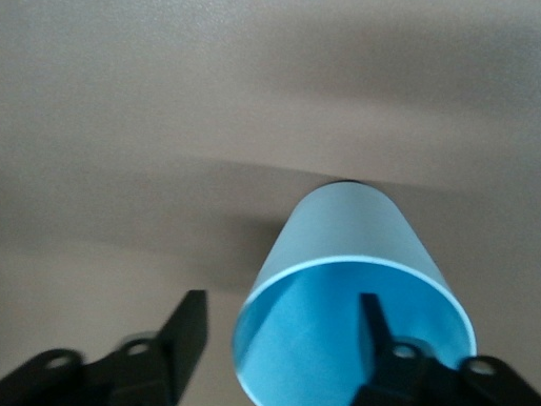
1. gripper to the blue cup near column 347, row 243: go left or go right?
Right
